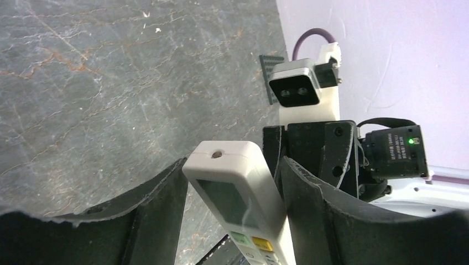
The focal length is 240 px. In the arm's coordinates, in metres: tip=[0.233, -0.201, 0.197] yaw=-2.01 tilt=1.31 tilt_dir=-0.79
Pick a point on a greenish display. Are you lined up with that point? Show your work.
Greenish display: pixel (233, 201)
Spot straight below the gripper: (99, 177)
Gap right in the picture ≈ -0.021 m (as if seen from straight overhead; perspective puts the point's pixel right of the landing spot)
Gap up in the picture ≈ -0.022 m
Picture right, in the arm's axes = (cos(yaw), sin(yaw)) = (cos(-2.01), sin(-2.01)) = (-0.425, -0.905)
Picture up, in the arm's axes = (-sin(yaw), cos(yaw)) = (0.905, -0.425)
Move = gap right · picture right + gap up · picture up = -0.021 · (-0.425, -0.905) + (-0.022) · (0.905, -0.425) = (-0.011, 0.028) m
Goal = tip + move = (0.233, -0.201) + (-0.011, 0.028) = (0.222, -0.173) m
Distance to move = √((-0.011)² + 0.028²) = 0.030 m
Lined up (within 0.02 m)? 0.030 ≥ 0.02, so no
